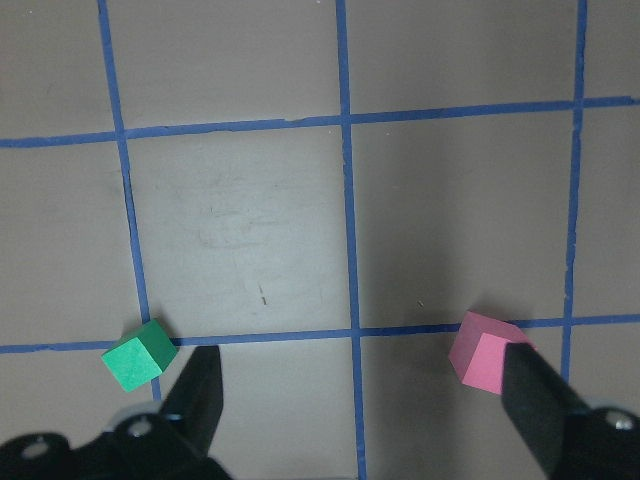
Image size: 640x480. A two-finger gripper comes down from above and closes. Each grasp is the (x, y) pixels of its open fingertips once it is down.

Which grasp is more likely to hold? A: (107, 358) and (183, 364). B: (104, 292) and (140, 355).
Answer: A

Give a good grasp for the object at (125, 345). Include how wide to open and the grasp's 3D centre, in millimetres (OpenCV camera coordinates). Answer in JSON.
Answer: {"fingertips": [[114, 335], [167, 371]], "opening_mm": 72, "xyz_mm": [-211, 130, 527]}

